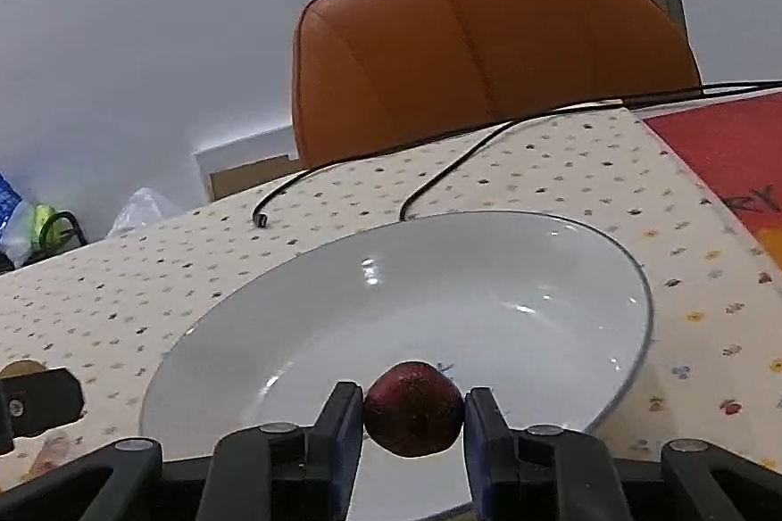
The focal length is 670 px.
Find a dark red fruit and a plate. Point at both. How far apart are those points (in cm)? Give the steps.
Dark red fruit: pixel (411, 409), depth ≈ 12.6 cm
Plate: pixel (488, 276), depth ≈ 31.1 cm
Offset in the image plane ≈ 3.8 cm
Depth offset = 31.1 - 12.6 = 18.5 cm
Distance = sqrt(offset in the image plane^2 + depth offset^2) = sqrt(3.8^2 + 18.5^2) = 18.9 cm
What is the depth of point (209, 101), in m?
1.742
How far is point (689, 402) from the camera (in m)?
0.225
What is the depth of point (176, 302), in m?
0.428
